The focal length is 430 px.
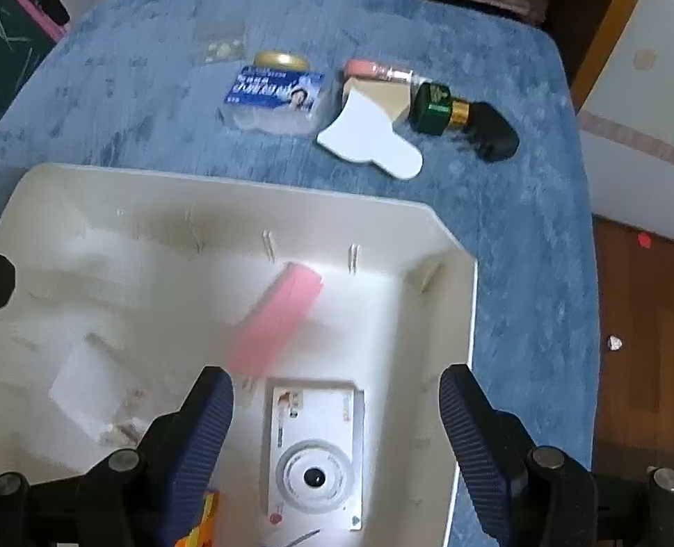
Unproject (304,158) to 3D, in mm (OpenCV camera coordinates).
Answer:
(-26, -91, 334)

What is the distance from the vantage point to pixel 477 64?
385 millimetres

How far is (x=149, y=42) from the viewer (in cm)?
40.8

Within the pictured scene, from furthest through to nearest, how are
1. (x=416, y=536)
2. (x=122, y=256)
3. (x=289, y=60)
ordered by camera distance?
(x=289, y=60) > (x=122, y=256) > (x=416, y=536)

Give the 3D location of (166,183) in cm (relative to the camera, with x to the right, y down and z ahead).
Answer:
(-10.0, -5.2, 23.4)

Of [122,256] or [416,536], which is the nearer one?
[416,536]

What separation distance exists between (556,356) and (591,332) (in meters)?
0.04

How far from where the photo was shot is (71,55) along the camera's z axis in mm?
410

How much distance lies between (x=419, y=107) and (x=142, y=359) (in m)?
0.28

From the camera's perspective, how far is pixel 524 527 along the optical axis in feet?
0.21

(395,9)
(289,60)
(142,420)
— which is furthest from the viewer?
(395,9)

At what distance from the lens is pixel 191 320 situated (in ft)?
0.92

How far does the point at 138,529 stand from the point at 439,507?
0.15 meters

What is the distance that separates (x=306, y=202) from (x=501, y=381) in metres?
0.17

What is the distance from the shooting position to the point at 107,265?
0.971 feet

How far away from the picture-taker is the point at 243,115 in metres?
0.33

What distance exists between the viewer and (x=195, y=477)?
8.3 centimetres

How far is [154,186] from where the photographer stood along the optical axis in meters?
0.24

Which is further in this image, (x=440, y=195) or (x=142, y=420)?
(x=440, y=195)

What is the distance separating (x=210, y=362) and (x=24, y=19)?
2.151 feet

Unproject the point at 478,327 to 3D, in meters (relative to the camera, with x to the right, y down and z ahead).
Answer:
(0.096, 0.036, 0.278)

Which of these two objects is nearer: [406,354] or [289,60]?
[406,354]

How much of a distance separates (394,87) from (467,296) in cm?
21.5
